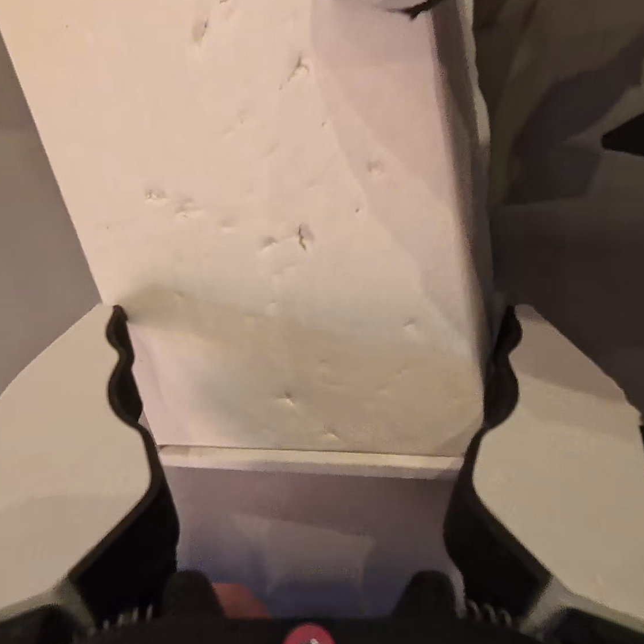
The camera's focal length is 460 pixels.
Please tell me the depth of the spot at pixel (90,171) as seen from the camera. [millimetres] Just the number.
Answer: 117
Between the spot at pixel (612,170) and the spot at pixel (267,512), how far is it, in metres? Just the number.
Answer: 0.196
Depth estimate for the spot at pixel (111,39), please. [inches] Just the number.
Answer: 4.0
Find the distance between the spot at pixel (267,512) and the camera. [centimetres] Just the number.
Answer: 21.5
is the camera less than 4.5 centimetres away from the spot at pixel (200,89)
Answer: nope
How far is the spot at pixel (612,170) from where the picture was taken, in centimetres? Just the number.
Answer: 16.1
